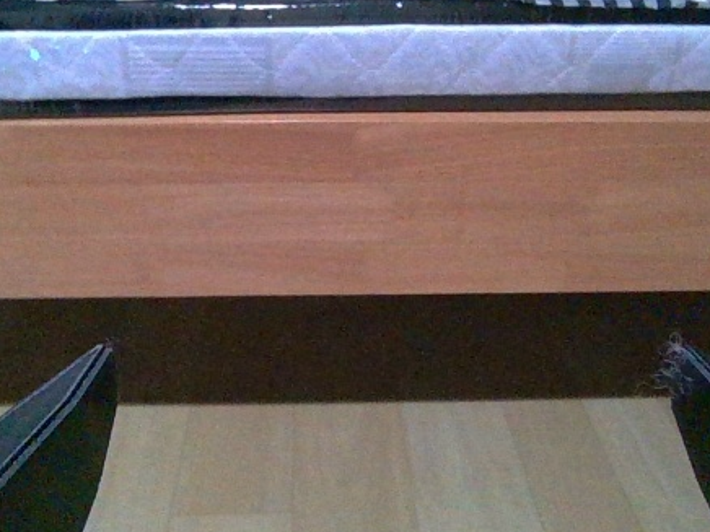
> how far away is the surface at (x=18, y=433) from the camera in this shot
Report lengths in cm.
7.4
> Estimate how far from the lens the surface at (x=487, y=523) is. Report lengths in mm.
679
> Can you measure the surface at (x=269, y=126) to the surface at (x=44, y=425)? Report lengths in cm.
42.6
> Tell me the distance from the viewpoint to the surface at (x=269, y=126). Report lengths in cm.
48.2
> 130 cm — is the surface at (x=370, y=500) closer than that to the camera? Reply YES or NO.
YES.
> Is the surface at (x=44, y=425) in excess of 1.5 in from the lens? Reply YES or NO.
YES.
